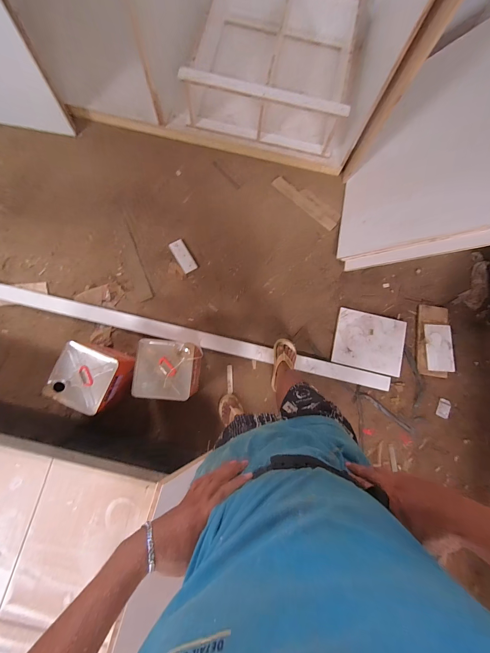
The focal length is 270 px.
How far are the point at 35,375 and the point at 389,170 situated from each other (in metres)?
2.056

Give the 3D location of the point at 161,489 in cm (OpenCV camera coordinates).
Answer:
(-22.0, 42.7, 69.7)

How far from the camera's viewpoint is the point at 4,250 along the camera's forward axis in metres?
1.377

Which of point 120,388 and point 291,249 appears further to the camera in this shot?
point 291,249

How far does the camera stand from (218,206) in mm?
1481

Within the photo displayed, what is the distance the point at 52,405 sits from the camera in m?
1.286

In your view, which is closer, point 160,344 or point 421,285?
point 160,344

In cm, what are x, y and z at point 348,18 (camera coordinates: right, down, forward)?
(54.5, -161.7, 139.8)

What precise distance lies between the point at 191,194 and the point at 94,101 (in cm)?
71.0

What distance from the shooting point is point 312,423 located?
575 mm

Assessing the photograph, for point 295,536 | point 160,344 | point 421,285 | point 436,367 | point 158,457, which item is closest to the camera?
point 295,536

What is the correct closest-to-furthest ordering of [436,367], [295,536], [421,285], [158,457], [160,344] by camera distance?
[295,536], [160,344], [158,457], [436,367], [421,285]

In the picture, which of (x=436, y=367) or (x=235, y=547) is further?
(x=436, y=367)

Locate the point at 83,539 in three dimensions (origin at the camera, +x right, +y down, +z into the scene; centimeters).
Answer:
(-54.9, 72.4, 90.6)

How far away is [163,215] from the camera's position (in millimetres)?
1468

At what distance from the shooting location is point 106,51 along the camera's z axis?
1341 millimetres

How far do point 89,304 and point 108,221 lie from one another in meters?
0.475

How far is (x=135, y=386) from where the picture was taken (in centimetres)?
108.3

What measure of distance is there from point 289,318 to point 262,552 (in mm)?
1251

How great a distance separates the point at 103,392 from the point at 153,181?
3.884 ft

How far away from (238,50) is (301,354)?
1.846 metres

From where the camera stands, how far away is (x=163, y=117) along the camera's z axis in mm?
1435

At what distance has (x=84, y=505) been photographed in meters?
0.934
